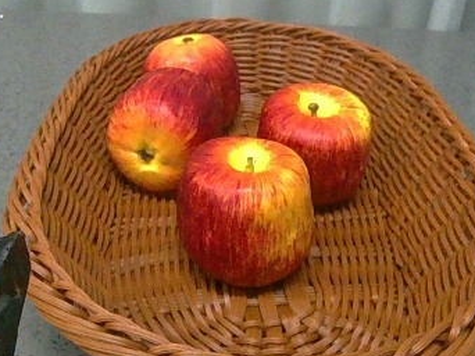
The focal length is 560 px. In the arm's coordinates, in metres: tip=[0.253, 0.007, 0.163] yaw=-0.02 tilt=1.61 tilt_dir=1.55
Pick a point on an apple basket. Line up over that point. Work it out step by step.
Apple basket: at (384, 312)
Spot straight below the gripper: below the image
Offset right in the image ≈ 0.084 m
Offset up in the image ≈ 0.111 m
Image right, in the arm's axes = (cos(yaw), sin(yaw)) = (cos(-0.02), sin(-0.02)) = (1.000, -0.020)
Image up, in the arm's axes = (-sin(yaw), cos(yaw)) = (0.020, 1.000)
Move = offset right × image right + offset up × image up = 0.084 × (1.000, -0.020) + 0.111 × (0.020, 1.000) = (0.086, 0.109) m
Target = tip + move = (0.253, 0.007) + (0.086, 0.109) = (0.339, 0.116) m
Distance to move = √(0.086² + 0.109²) = 0.139 m
Lined up to begin with (within 0.02 m)? 0.139 ≥ 0.02, so no
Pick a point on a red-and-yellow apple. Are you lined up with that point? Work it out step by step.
Red-and-yellow apple: at (167, 113)
Spot straight below the gripper: below the image
Offset right in the image ≈ -0.024 m
Offset up in the image ≈ 0.198 m
Image right, in the arm's axes = (cos(yaw), sin(yaw)) = (cos(-0.02), sin(-0.02)) = (1.000, -0.020)
Image up, in the arm's axes = (-sin(yaw), cos(yaw)) = (0.020, 1.000)
Move = offset right × image right + offset up × image up = -0.024 × (1.000, -0.020) + 0.198 × (0.020, 1.000) = (-0.020, 0.198) m
Target = tip + move = (0.253, 0.007) + (-0.020, 0.198) = (0.233, 0.205) m
Distance to move = √((-0.020)² + 0.198²) = 0.199 m
Lined up (within 0.02 m)? 0.199 ≥ 0.02, so no
